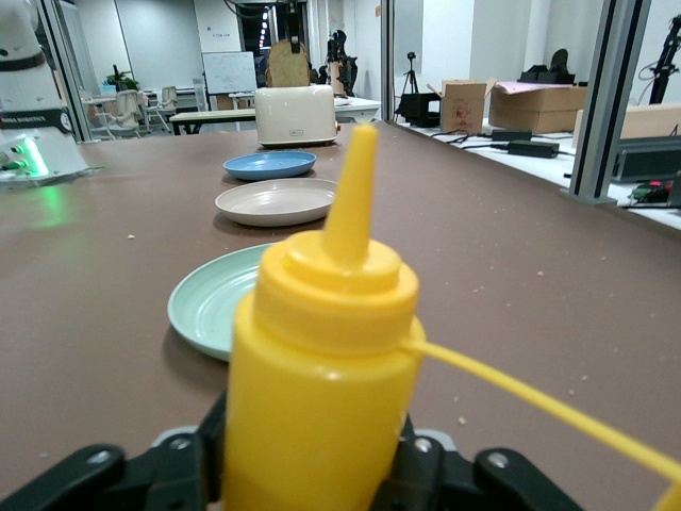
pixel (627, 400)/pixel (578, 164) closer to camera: pixel (627, 400)
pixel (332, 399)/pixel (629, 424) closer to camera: pixel (332, 399)
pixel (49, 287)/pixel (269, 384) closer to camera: pixel (269, 384)
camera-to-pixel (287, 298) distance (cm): 8.2
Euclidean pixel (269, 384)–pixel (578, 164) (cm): 66.6
